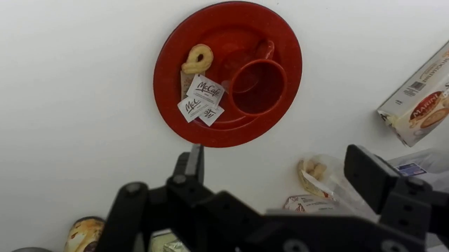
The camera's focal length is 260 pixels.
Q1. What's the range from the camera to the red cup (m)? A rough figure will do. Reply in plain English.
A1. About 0.41 m from the camera.

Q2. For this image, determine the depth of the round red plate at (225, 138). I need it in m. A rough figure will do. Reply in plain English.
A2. It's about 0.51 m away.

